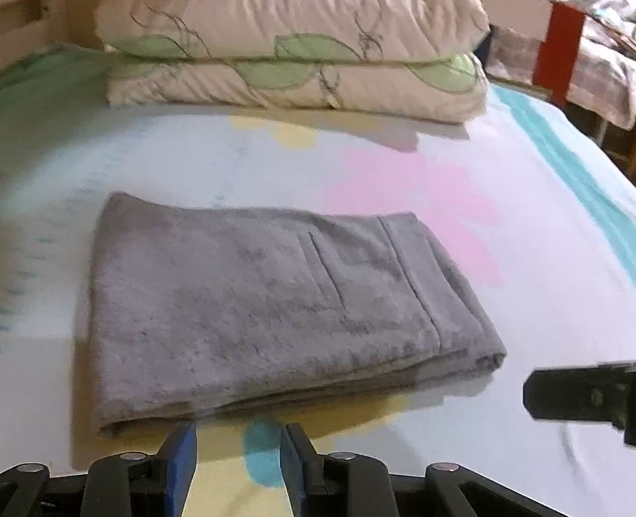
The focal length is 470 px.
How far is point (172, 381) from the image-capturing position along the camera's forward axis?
0.25m

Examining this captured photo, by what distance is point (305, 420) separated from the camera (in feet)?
0.94

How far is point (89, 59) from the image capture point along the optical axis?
897 mm

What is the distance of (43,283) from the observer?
0.35 m

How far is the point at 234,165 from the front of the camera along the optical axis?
1.818 ft

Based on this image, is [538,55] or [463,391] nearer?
[463,391]

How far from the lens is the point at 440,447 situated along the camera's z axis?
0.945 feet

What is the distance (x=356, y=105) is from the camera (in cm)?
72.5

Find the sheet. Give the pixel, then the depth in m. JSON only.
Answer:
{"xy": [592, 260], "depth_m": 0.525}

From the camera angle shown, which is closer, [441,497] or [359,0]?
[441,497]

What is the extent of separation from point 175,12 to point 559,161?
0.69 metres

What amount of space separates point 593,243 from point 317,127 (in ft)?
1.39

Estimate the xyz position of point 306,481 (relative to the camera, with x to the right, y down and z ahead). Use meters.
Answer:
(-0.001, 0.049, 0.096)

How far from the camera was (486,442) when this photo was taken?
0.973ft

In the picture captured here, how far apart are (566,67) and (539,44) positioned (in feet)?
0.32

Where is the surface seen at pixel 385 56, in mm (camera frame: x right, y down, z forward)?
(111, -308, 668)

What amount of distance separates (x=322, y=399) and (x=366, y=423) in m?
0.03

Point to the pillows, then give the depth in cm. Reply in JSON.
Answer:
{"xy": [295, 52], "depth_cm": 66.3}
